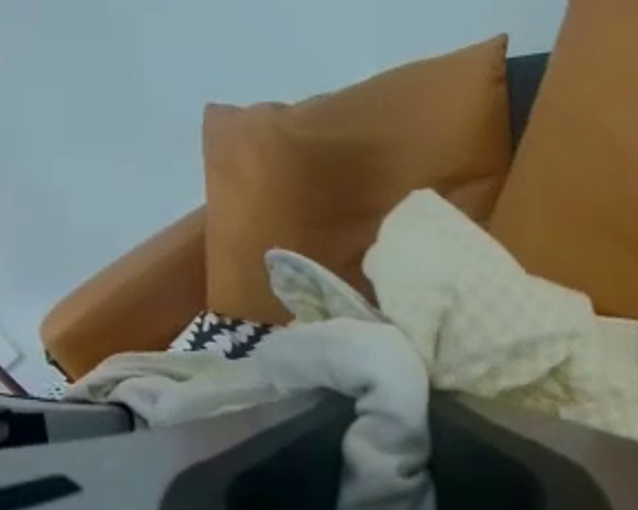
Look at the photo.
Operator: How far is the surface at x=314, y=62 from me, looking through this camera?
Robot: About 0.624 m
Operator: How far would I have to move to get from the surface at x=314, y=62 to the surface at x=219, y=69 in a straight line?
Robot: About 0.341 m
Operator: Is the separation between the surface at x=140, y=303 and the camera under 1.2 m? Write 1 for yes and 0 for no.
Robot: 1
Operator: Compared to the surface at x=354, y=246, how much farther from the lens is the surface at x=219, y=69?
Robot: About 0.420 m
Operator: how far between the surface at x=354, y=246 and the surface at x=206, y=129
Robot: About 0.358 m
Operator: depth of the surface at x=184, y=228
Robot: About 0.611 m
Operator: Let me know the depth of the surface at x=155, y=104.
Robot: About 1.163 m
